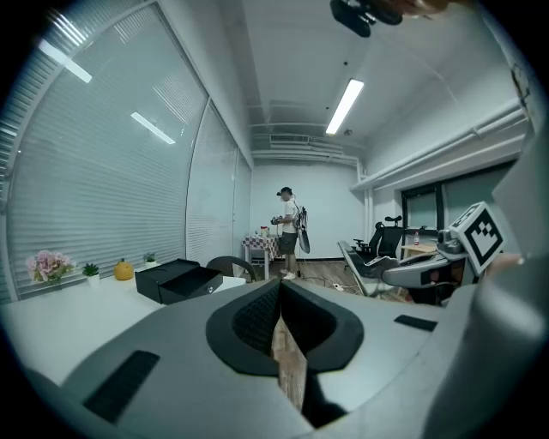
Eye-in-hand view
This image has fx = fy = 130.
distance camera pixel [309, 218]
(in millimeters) 3118 mm.
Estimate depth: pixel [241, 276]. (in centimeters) 217 cm.
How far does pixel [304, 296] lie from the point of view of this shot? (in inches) 3 in.
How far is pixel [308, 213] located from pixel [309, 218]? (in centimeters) 13 cm.
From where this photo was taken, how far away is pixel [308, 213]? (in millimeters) 3124 mm.
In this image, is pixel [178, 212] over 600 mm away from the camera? Yes.
